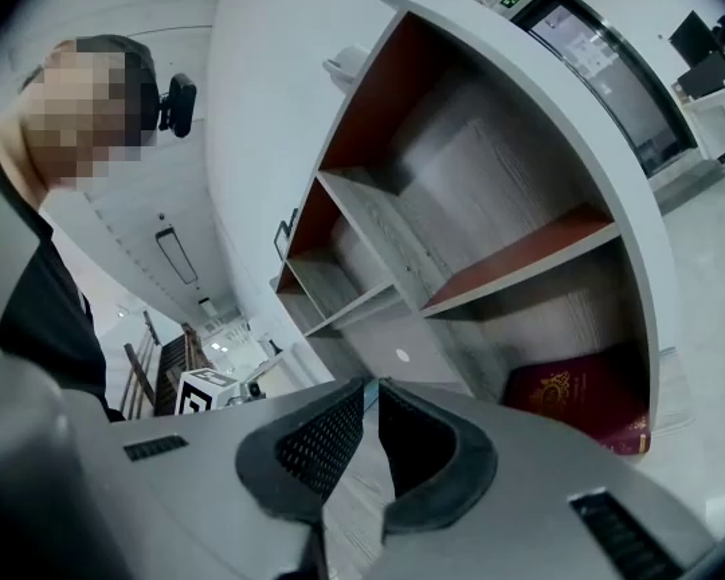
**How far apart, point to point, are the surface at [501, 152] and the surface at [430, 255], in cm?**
19.6 cm

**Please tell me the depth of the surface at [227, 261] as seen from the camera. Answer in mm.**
2540 mm

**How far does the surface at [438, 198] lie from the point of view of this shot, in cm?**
30.6 cm

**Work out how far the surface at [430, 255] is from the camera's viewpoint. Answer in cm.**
34.1 cm

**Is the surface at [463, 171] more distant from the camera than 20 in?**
no

